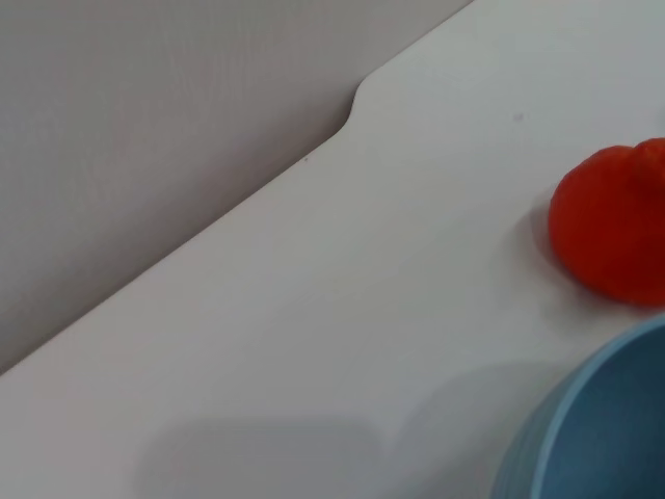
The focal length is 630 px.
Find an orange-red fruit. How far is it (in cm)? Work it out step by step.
Location: (608, 203)
Edge pixels: (606, 149), (606, 295)
Size in pixels = 295 − 149 = 146 px
Actual size ≈ 7.1 cm
Depth = focal length × actual size ÷ size in pixels = 630 × 7.1 ÷ 146 = 30.6 cm
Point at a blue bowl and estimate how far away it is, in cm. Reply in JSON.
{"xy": [610, 460], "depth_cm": 24.6}
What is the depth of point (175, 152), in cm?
34.1
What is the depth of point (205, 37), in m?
0.314
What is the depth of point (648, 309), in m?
0.313
